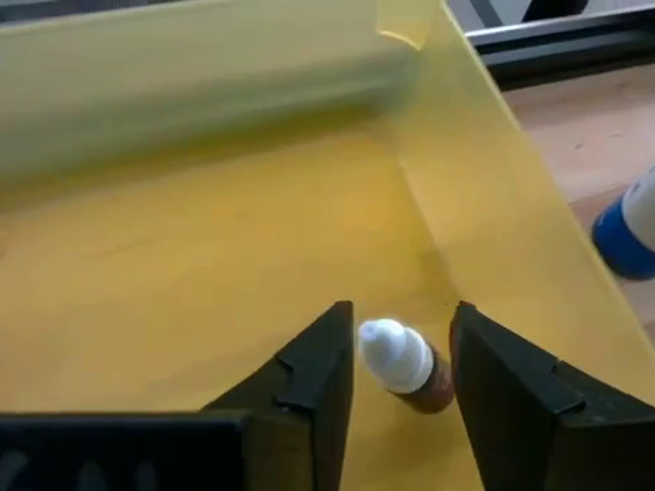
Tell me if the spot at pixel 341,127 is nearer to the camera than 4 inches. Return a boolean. False
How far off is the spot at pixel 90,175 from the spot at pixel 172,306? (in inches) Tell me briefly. The distance is about 2.6 inches.
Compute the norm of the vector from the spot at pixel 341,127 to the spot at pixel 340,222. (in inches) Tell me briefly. Estimated: 1.8 inches.
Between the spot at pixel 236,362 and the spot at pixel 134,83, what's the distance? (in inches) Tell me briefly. It comes to 4.1 inches.
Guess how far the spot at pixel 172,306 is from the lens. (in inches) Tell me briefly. Around 6.5 inches.
